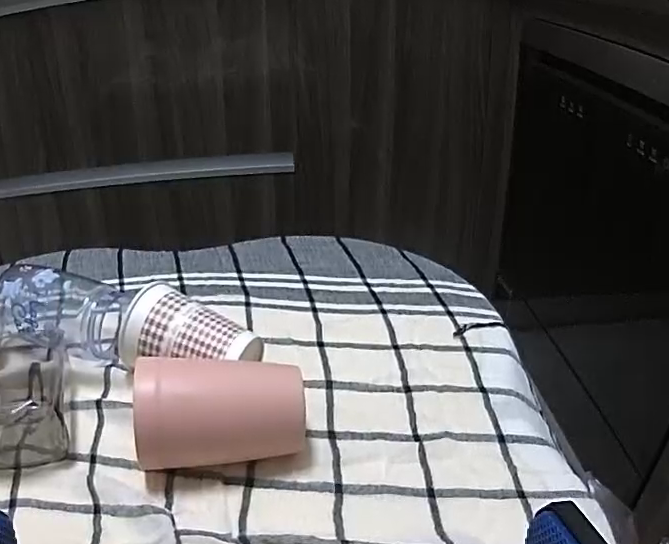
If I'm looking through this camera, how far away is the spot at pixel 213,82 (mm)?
approx. 1010 millimeters

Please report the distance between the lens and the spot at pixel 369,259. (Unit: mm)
approx. 643 millimeters

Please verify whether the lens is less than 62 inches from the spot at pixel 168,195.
yes

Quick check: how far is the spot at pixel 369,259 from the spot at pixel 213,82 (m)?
approx. 0.539 meters

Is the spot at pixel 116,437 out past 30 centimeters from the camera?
yes

